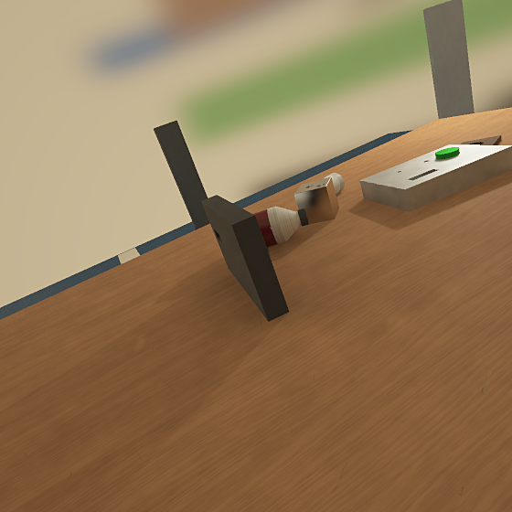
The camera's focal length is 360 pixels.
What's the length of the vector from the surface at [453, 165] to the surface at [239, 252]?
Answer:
16.4in
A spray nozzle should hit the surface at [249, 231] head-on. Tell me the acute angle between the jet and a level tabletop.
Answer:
0 deg
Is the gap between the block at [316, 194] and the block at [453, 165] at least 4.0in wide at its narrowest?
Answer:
No
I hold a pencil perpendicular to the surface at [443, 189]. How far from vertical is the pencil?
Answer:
90 deg
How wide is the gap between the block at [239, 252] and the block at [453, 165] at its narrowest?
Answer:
10.5in
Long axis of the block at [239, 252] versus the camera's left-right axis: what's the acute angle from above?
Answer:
72 deg
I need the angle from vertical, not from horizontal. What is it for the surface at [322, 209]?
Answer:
0 deg
